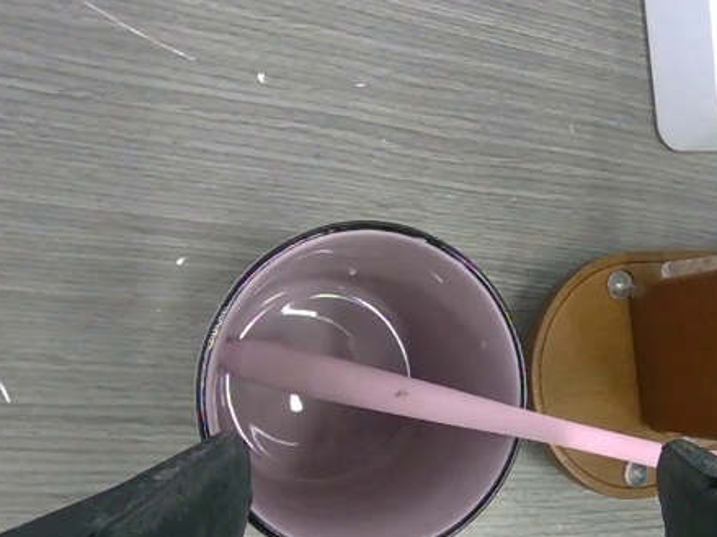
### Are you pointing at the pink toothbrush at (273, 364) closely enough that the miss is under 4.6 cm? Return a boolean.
false

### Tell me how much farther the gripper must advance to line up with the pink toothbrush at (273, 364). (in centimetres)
5.7 cm

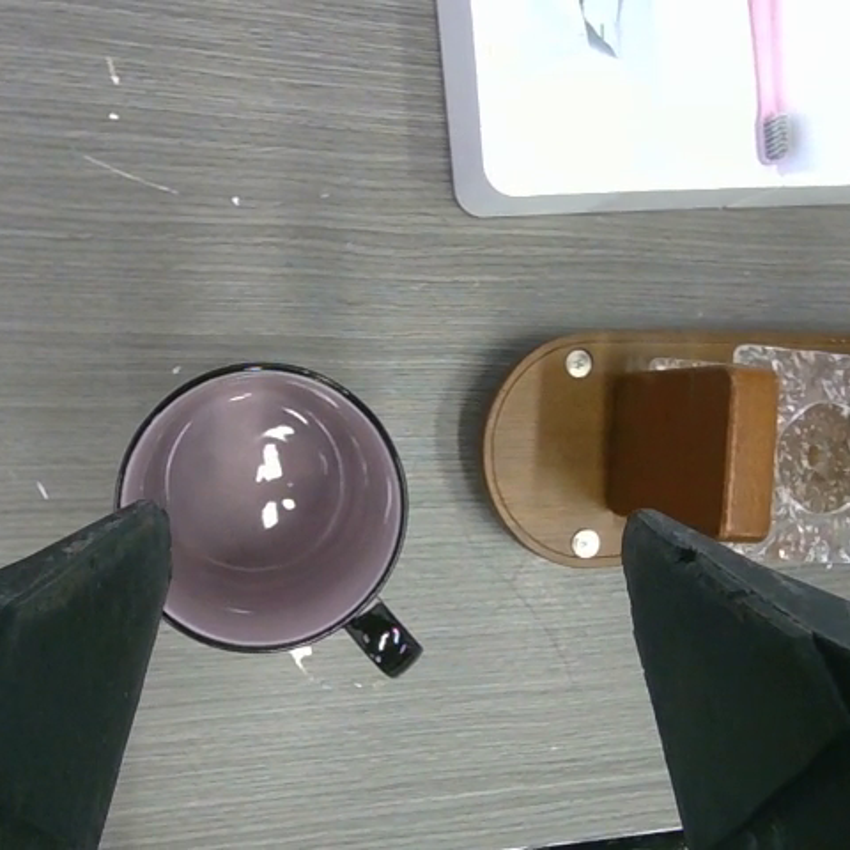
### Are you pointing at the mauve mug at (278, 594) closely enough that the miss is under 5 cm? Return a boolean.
false

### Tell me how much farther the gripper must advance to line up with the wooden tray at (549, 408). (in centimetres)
12.9 cm

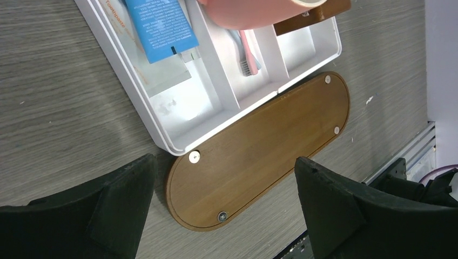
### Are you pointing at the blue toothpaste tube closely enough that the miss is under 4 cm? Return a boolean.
false

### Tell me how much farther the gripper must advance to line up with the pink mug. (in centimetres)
11.8 cm

